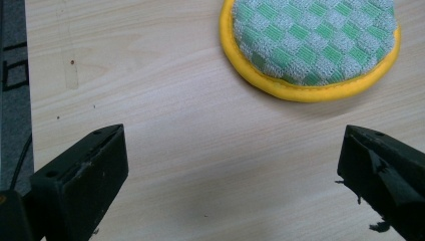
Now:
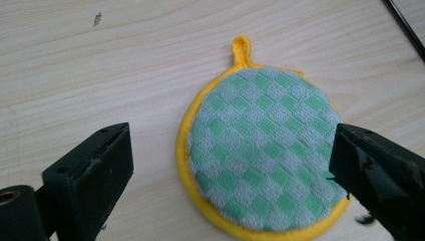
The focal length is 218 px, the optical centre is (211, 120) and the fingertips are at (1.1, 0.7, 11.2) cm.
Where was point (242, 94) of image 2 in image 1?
out of view
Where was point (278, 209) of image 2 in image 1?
[324, 57]
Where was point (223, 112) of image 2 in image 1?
out of view
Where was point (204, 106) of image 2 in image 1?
out of view
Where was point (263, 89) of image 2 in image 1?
out of view
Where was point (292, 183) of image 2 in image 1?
[337, 37]
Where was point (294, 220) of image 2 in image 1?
[339, 66]
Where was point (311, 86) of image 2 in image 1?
out of view
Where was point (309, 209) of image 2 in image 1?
[354, 58]
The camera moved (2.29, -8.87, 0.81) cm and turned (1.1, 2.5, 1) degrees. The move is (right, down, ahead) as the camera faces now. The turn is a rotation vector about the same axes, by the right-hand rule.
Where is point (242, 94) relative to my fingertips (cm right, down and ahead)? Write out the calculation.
Match in image 1: out of view, so can't triangulate
Estimated depth ≈ 14.7 cm
Right of the camera = (x − centre x) × depth ÷ focal length = (242 − 211) × 14.7 ÷ 218 = 2.1 cm
Down from the camera = (y − centre y) × depth ÷ focal length = (94 − 120) × 14.7 ÷ 218 = -1.8 cm
Offset = (right, down, depth) − fingertips = (2.1, -1.8, 14.7) − (1.1, 0.7, 11.2) = (1.0, -2.5, 3.5) cm
Would closing now pinch that exact spot? no
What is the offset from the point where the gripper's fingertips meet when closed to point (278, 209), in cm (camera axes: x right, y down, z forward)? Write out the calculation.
Match in image 1: (324, 57)
Lens distortion: small
Corrected for the turn = (324, 57) rotated by (-1.1, -2.5, -1) degrees = (311, 61)
Disparity in y = 61 − 209 = -148 px
Pixels from centre = 61 − 120 = -59 px
Depth = (focal length × move down − pixels from centre × move ahead) ÷ disparity = (218 × (-8.87) − (-59) × 0.81) ÷ (-148) = (-1933.66 − (-47.79)) ÷ (-148) = -1885.87 ÷ (-148) = 12.7 cm
Right of the camera = (x − centre x) × depth ÷ focal length = (278 − 211) × 12.7 ÷ 218 = 3.9 cm
Down from the camera = (y − centre y) × depth ÷ focal length = (209 − 120) × 12.7 ÷ 218 = 5.2 cm
Offset = (right, down, depth) − fingertips = (3.9, 5.2, 12.7) − (1.1, 0.7, 11.2) = (2.8, 4.5, 1.5) cm
Would closing now pinch that exact spot? no
